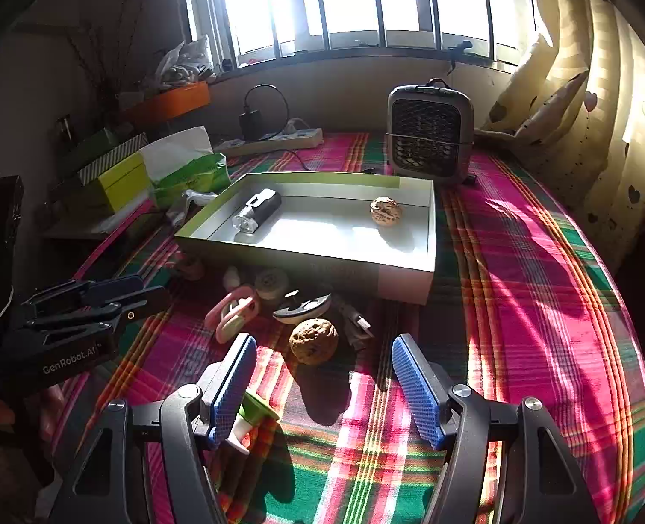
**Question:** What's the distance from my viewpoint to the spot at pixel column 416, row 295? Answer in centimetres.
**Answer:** I'd say 18.1 cm.

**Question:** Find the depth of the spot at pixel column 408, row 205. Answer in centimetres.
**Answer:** 28.7 cm from the camera.

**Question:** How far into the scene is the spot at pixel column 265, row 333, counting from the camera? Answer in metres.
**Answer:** 0.186 m or so.

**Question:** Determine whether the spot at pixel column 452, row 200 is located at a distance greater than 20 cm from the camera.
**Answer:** Yes.

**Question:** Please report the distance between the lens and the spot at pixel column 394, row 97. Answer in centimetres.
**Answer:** Estimated at 28.7 cm.

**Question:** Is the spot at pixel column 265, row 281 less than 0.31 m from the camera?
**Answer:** Yes.

